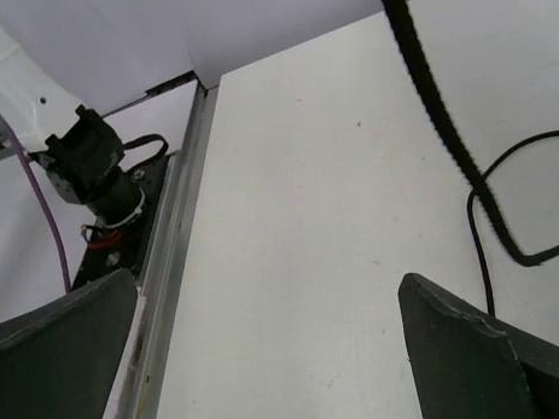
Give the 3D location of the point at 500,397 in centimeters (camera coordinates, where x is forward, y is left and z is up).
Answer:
(8.2, -4.0, -3.4)

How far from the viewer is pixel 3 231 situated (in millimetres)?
747

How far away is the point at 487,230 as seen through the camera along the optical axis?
381 millimetres

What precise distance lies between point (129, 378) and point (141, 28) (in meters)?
0.56

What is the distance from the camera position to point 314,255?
1.449 feet

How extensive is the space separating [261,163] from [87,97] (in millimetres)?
444

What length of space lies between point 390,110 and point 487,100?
103 mm

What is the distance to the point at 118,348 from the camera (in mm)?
138

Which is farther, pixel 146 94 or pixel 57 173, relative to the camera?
pixel 146 94

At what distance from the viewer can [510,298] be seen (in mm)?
334

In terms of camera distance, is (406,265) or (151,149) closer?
(406,265)

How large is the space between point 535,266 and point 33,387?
1.139 feet

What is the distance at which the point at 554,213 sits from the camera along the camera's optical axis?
366mm

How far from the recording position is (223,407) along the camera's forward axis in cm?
37.2

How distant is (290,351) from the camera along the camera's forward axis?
38.1 centimetres

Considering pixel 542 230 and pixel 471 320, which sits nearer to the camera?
pixel 471 320

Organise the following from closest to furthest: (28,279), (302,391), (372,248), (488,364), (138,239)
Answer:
1. (488,364)
2. (302,391)
3. (372,248)
4. (138,239)
5. (28,279)

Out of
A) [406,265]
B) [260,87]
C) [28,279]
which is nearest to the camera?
[406,265]

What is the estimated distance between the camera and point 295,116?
613 mm

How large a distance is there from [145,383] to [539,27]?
0.56m

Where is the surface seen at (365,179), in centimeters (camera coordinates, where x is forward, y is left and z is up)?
(48.1, -8.7, 3.0)

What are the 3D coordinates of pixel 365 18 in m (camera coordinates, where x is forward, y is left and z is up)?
(0.715, -0.128, 0.284)

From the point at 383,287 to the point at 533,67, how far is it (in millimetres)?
296
